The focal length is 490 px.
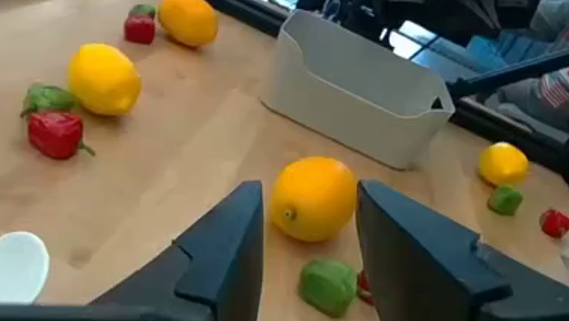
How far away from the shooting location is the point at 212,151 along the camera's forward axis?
0.399m

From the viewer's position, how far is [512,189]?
53.4 cm

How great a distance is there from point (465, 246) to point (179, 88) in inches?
16.42

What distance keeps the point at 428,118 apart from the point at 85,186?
1.056 feet

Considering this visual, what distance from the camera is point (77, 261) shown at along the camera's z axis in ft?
0.847

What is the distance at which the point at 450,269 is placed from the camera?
68 mm

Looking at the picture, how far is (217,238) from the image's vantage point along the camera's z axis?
0.247 ft

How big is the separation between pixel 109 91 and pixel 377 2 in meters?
0.310

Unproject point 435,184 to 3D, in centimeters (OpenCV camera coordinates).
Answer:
(15.9, 2.5, 52.6)

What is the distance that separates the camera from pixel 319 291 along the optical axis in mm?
299

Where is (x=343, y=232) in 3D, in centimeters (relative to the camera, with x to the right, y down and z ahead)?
(4.5, 5.5, 38.4)

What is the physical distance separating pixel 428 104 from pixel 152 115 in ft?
1.061

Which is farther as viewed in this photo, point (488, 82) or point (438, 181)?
point (488, 82)

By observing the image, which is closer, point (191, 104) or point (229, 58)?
point (191, 104)

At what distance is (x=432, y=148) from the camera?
1.999 feet

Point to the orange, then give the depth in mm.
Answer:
(315, 198), 326 mm

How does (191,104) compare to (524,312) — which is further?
(191,104)

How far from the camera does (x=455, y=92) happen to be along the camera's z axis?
72.5cm
